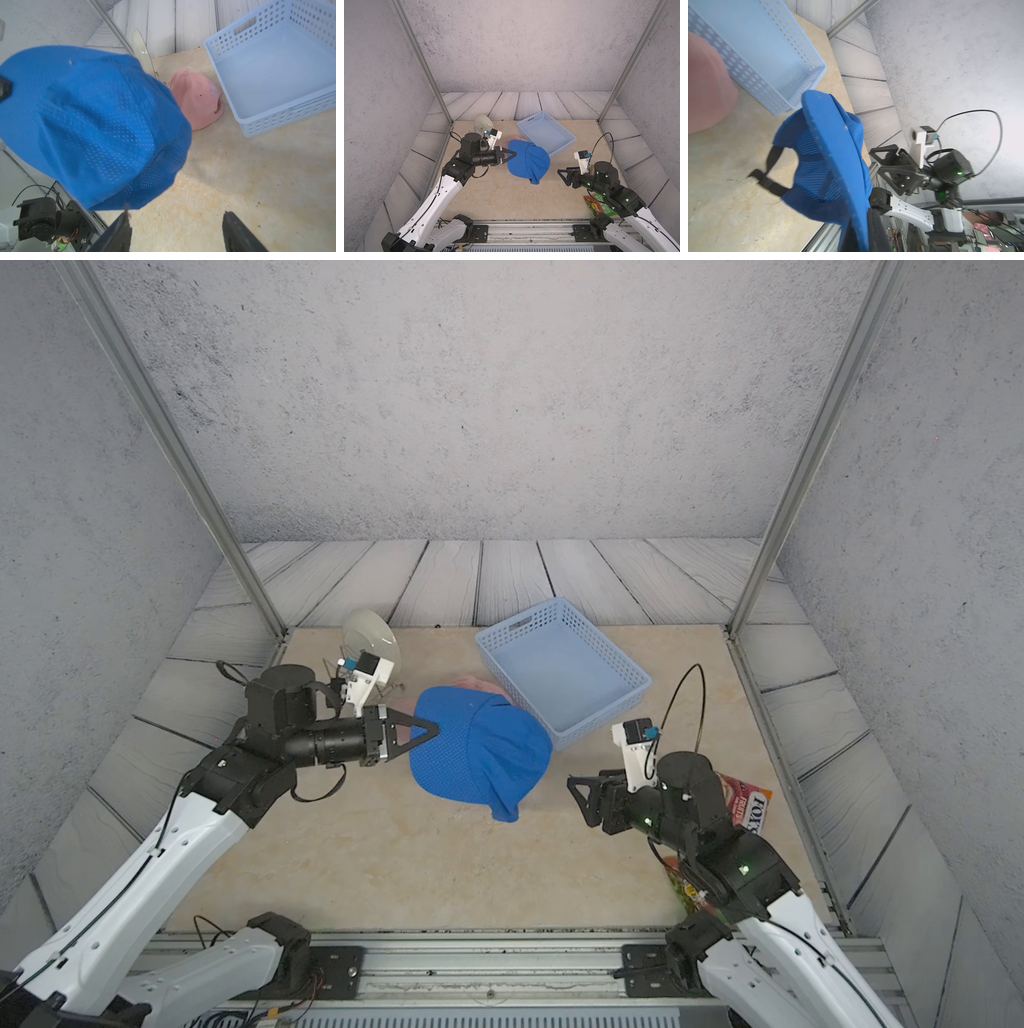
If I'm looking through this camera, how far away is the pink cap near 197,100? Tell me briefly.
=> About 13.8 inches.
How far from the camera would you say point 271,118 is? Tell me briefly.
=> Around 9.8 inches.
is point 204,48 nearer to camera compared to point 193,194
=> No
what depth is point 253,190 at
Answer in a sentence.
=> It's 9.9 inches away.
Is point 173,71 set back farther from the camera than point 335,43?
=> Yes
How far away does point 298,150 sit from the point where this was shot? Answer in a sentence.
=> The camera is 9.5 inches from point 298,150.
